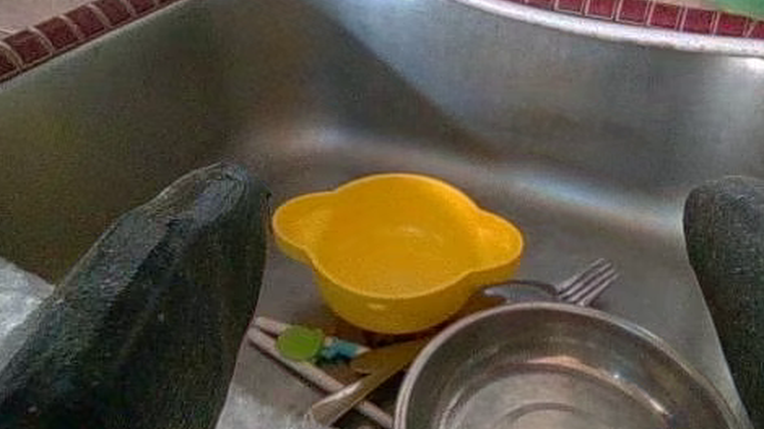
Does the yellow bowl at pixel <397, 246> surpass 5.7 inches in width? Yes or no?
No
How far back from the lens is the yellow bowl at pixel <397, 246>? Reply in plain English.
In camera coordinates, the yellow bowl at pixel <397, 246> has a depth of 16.2 inches.
